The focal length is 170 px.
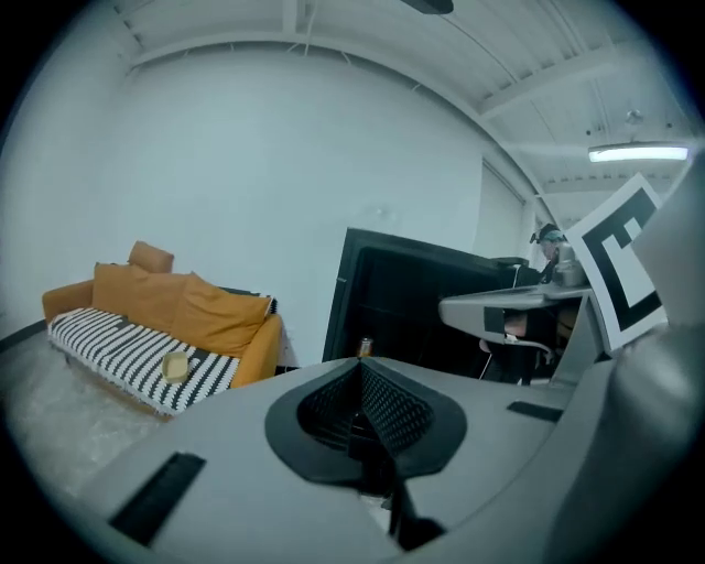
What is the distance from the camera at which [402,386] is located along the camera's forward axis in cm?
7.1

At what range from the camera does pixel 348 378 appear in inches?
3.54

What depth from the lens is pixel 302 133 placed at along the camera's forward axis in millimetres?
805

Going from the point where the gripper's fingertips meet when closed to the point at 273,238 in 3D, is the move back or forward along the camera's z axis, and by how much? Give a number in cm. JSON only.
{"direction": "forward", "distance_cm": 79.3}

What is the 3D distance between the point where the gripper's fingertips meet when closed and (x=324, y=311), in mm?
964

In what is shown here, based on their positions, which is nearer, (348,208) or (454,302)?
(454,302)

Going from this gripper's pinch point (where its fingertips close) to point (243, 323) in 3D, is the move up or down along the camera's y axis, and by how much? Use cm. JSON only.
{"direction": "down", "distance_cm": 16.8}

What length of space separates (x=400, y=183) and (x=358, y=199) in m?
0.322

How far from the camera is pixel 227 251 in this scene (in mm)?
857

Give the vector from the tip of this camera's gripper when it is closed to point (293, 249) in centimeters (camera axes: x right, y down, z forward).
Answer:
(-36.7, -24.1, 82.9)

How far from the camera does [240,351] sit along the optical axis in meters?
0.733

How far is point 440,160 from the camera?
103.3cm

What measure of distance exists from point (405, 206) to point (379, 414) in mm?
1154

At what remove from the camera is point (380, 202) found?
0.989 m

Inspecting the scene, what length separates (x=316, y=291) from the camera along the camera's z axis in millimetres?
1010

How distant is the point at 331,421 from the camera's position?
0.075m

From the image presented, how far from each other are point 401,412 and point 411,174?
4.220 feet

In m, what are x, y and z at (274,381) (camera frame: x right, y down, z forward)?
(-0.042, 0.053, 0.075)

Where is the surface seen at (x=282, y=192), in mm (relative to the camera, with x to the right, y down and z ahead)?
(-423, -525, 865)

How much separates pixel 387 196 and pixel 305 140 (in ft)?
2.062

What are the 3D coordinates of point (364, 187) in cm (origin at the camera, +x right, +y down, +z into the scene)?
(6.0, -58.3, 95.4)

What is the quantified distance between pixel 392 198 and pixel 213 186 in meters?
1.143

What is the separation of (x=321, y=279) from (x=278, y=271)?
0.867ft

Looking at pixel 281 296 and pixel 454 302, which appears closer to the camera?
pixel 454 302

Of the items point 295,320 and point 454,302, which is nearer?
point 454,302
